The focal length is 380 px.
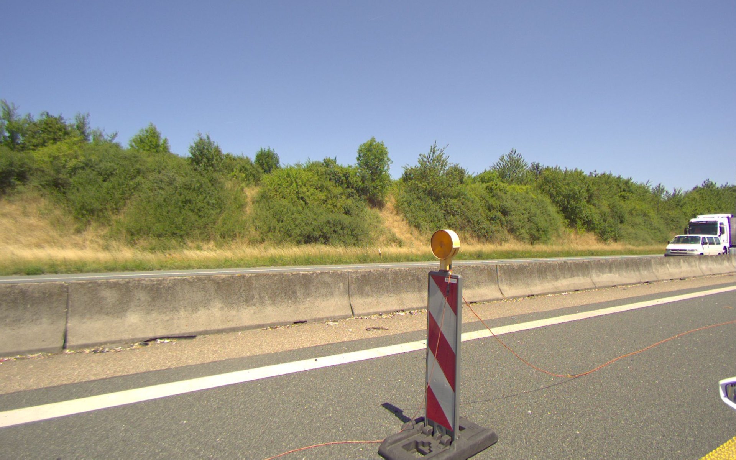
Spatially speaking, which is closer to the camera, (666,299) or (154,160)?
(666,299)

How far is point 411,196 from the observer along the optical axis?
39658 mm

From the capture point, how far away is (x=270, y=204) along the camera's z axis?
29.7m

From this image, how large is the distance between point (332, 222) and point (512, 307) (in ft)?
75.4

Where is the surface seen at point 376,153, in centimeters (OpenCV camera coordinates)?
(59, -751, 3728)

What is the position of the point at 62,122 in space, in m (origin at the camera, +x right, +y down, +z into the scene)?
(-23.83, -8.18, 29.21)

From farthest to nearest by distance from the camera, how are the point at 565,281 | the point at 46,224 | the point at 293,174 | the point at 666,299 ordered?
the point at 293,174 → the point at 46,224 → the point at 565,281 → the point at 666,299

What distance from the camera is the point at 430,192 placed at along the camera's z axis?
4126 centimetres

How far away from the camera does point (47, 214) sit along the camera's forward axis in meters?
22.5

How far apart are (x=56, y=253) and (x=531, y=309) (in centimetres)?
2142

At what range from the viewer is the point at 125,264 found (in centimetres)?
1903

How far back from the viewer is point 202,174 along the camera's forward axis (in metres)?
28.3

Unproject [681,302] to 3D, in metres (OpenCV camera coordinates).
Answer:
(7.00, 1.50, 8.50)

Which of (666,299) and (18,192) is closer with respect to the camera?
(666,299)

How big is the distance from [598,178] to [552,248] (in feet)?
121

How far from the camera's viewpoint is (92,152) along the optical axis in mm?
26561

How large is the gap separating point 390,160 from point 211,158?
1739 centimetres

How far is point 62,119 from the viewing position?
102ft

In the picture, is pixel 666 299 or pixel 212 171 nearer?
pixel 666 299

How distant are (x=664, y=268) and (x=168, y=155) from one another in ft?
113

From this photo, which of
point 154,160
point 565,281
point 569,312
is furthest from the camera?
point 154,160

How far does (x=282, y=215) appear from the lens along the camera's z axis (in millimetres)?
28534

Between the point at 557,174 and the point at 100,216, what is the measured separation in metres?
53.1
